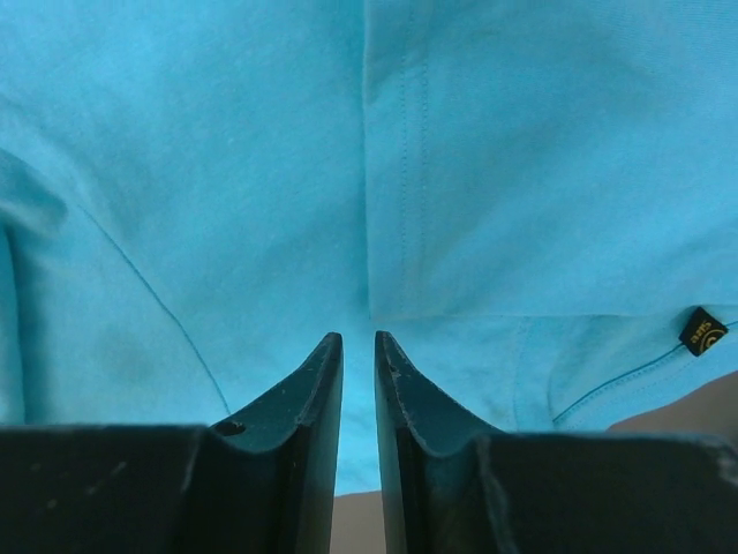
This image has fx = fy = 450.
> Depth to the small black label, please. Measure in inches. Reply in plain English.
From the lens, the small black label is about 7 in away.
